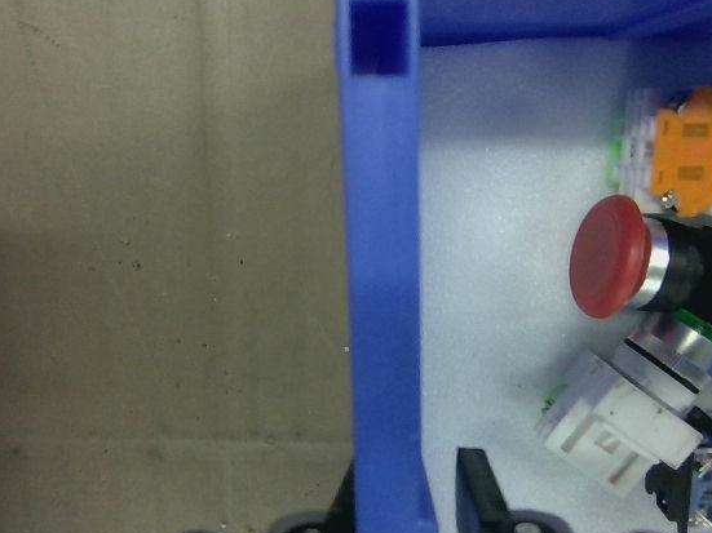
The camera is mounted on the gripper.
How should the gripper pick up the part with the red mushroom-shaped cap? Grip it gently by its body
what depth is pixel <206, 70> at 0.218 m
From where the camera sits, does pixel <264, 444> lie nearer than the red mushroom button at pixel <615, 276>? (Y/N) N
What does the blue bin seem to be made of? The blue bin seems to be made of plastic.
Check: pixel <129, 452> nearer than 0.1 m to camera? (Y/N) N
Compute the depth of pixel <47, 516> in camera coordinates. 0.263 m
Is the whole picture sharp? No, it's somewhat soft and blurry
